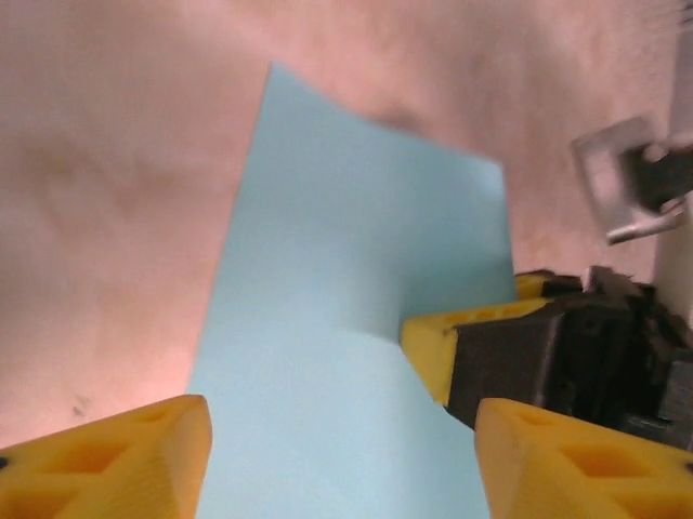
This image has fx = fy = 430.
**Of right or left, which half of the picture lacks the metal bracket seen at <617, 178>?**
left

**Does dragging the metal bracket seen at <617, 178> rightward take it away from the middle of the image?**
yes

